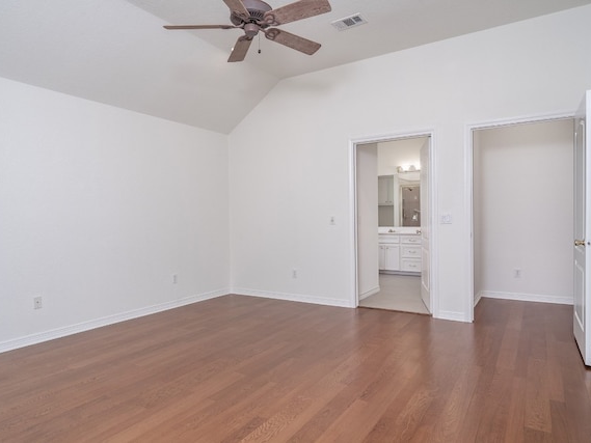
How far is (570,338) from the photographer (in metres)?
3.60

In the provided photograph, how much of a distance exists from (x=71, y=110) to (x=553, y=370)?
16.2ft

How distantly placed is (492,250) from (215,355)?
419cm

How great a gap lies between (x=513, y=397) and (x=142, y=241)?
13.3 feet

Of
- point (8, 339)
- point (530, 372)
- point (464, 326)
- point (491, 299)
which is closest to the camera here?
point (530, 372)

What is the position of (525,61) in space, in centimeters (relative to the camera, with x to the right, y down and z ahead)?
(233, -162, 390)

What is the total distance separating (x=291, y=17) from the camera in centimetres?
259

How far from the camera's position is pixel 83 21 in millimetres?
3214

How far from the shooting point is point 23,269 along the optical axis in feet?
11.6

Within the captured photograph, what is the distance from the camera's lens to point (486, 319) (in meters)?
4.32

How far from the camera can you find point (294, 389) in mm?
2598

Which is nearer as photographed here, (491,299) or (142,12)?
(142,12)

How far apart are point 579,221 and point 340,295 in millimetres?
2695

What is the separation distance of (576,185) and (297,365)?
289cm

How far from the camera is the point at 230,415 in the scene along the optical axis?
2258 millimetres

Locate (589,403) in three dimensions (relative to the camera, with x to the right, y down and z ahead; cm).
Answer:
(180, 111, 236)

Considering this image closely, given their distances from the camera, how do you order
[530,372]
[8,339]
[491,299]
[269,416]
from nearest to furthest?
[269,416]
[530,372]
[8,339]
[491,299]

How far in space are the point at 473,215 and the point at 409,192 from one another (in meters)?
3.38

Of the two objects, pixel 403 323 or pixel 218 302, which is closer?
pixel 403 323

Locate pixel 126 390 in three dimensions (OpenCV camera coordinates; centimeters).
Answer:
(-118, 118, 260)

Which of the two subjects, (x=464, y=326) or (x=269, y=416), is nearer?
(x=269, y=416)

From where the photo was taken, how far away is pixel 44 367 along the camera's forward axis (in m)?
3.01

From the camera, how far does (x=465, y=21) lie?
12.6 ft
